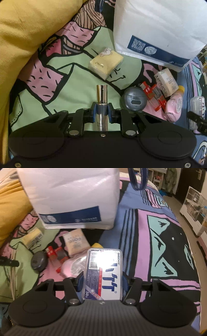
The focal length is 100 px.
Report the depth value at the blue label at pixel (x=161, y=55). I need it in inches. A rough figure will do.
8 inches
Is point (x=141, y=48) at less than 15 inches from the camera?
yes
Give me the depth of the cartoon bedsheet at pixel (x=72, y=82). I need it in inches. A rough figure will do.
8 inches
Say the depth of the yellow tissue pack at pixel (x=105, y=64). I need it in inches. A rough figure will do.
8 inches
How far back from the lens is the grey round case at pixel (x=134, y=100)? I need it in inches. A rough figure will do.
8 inches
I want to know how far the shiny silver tube at pixel (x=101, y=93) is from the camera. I need it in inches. A rough figure will do.
5 inches
Given the yellow cap at pixel (x=181, y=88) and point (x=144, y=121), return the one closer to the camera.
point (x=144, y=121)
